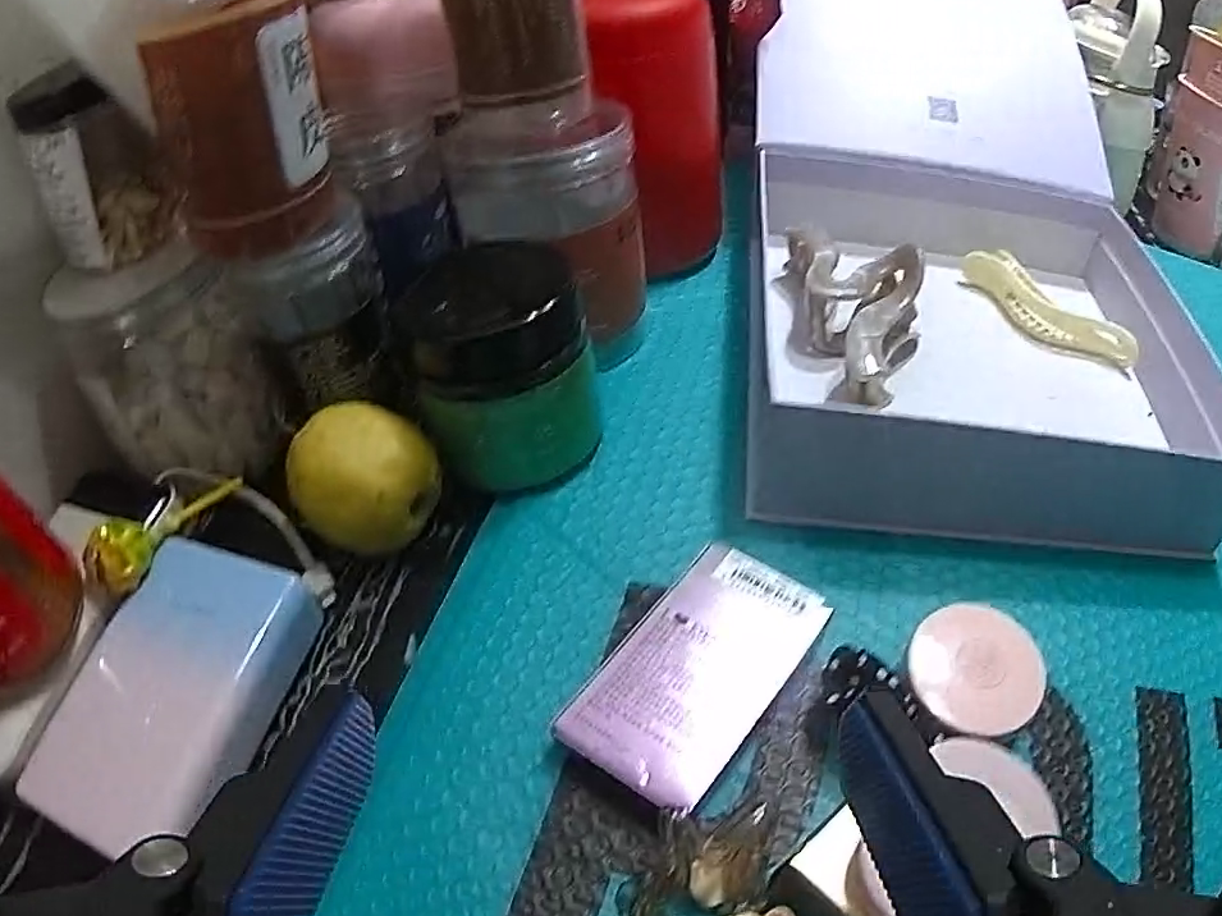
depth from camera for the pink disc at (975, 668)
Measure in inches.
From the lens, the pink disc at (975, 668) is about 8.9 inches away.
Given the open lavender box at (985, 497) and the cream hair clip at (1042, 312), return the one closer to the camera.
Looking at the open lavender box at (985, 497) and the cream hair clip at (1042, 312), what sits nearer the lens is the open lavender box.
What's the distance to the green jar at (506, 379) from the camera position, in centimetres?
The distance between the lens and the green jar at (506, 379) is 27.6 centimetres.
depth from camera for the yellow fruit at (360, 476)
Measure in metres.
The range from the camera to the yellow fruit at (360, 476) is 0.267 metres.
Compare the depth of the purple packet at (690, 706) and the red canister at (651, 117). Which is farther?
Depth comparison of the purple packet at (690, 706) and the red canister at (651, 117): the farther is the red canister.
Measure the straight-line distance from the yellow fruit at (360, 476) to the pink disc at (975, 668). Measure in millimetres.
The distance from the yellow fruit at (360, 476) to the pink disc at (975, 668) is 217 millimetres.
